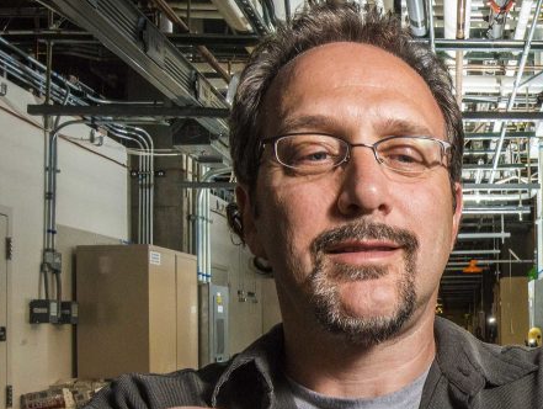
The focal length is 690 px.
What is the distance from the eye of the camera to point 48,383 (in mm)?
5456

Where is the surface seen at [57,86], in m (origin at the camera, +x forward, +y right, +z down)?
(5.47, -1.47, -0.81)

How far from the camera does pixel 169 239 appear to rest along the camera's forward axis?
682 cm

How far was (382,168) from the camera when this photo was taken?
1341mm

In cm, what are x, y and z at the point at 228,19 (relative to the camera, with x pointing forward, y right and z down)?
(447, -23, -111)

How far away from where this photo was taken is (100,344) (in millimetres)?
5663

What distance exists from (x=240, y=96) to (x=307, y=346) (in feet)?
2.19

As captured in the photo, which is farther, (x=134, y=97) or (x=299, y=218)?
(x=134, y=97)

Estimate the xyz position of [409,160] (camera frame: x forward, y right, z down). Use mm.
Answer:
(1375, 279, -88)

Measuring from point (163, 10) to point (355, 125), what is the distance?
12.7 feet

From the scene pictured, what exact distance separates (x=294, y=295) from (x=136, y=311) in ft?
14.6

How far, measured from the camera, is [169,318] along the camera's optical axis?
591cm

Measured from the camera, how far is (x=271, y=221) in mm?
1393

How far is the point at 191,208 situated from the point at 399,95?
6166mm

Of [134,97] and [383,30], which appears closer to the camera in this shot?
[383,30]

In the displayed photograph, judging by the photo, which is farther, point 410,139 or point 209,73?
point 209,73

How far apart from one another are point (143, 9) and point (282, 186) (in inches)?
160

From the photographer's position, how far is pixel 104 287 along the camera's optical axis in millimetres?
5685

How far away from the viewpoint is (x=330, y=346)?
1.28 metres

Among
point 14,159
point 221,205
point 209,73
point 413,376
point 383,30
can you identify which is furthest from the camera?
point 221,205

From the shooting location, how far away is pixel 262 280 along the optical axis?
11.0 m

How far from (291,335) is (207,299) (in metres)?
5.97

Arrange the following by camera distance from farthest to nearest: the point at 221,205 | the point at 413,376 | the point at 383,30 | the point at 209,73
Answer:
the point at 221,205 > the point at 209,73 > the point at 383,30 > the point at 413,376
